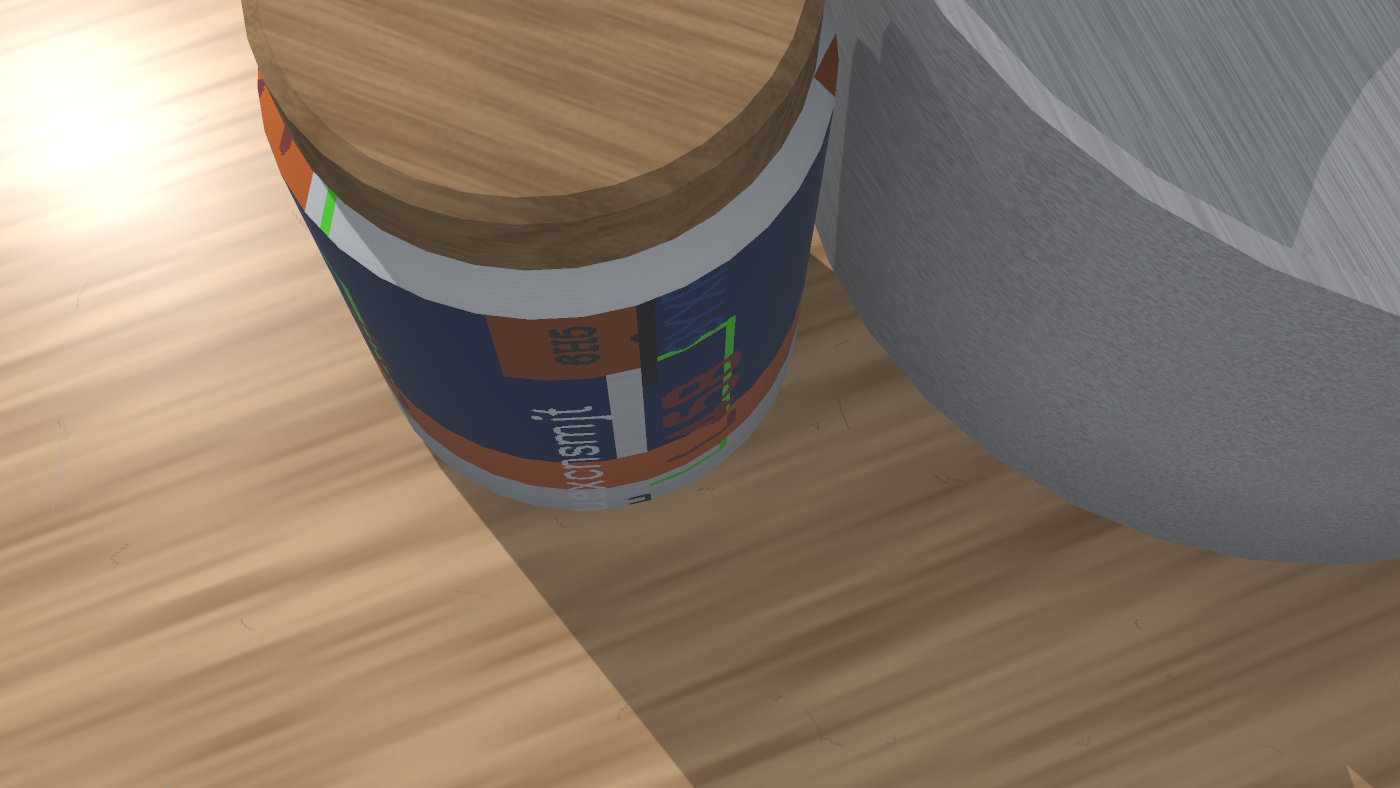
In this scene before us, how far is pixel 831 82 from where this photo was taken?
18.6 centimetres

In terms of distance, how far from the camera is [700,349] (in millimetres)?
199

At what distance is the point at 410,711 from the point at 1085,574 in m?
0.106

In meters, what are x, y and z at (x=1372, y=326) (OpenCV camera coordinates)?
(0.070, -0.007, 0.167)

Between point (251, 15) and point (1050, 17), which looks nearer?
point (251, 15)

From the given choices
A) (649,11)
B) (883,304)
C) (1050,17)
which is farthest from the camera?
(1050,17)

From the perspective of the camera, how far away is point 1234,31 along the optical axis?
28.0 cm

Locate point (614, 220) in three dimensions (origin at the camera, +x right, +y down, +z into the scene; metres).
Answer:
(-0.009, -0.018, 0.162)

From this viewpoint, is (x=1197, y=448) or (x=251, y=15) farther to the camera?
(x=1197, y=448)

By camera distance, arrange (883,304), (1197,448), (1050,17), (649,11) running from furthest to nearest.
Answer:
1. (1050,17)
2. (883,304)
3. (1197,448)
4. (649,11)

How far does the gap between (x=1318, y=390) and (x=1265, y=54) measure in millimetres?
114

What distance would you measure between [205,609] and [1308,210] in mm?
190

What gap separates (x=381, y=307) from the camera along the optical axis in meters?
0.190

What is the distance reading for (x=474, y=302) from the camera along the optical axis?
176 millimetres

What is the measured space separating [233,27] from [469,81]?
138 millimetres

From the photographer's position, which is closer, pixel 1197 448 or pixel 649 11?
pixel 649 11

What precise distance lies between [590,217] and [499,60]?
0.019m

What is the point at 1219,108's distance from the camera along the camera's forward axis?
0.275 meters

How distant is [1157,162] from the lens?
0.890 feet

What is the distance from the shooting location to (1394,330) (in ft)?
0.545

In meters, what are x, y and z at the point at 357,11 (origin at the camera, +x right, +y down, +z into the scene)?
(-0.035, -0.040, 0.166)

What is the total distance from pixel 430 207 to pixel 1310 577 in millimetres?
159

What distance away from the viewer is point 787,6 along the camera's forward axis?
0.167 m
